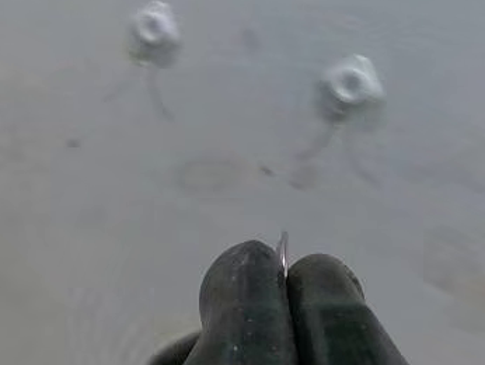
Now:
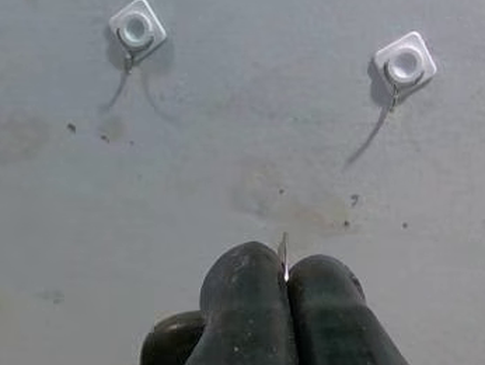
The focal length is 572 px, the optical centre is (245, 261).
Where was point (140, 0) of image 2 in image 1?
[361, 58]
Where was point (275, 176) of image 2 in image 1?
[470, 250]
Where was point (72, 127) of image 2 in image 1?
[267, 170]
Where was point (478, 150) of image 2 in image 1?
out of view
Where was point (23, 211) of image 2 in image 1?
[203, 243]
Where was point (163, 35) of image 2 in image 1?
[379, 95]
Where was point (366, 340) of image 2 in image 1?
on the gripper
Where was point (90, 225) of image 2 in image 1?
hidden
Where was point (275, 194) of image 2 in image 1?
[466, 269]
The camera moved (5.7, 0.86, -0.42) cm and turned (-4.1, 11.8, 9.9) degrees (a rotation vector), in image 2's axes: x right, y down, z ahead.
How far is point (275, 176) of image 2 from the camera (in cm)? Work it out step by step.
Match in image 1: (470, 250)
Lens distortion: small
With the camera's turn undone = (470, 250) rotated by (4.1, -11.8, -9.9) degrees = (336, 184)
Shift in x = 336 − 275 = 61 px
Pixels from centre = 336 − 245 = 91 px
Depth = (focal length × move right − pixels from centre × move ahead) / shift = (572 × 5.7 − 91 × (-0.42)) / 61 = (3260.4 − (-38.22)) / 61 = 3298.62 / 61 = 54.1 cm
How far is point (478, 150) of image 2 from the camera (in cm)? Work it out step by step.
Match in image 1: out of view, so can't triangulate
Depth by eye ≈ 49.7 cm
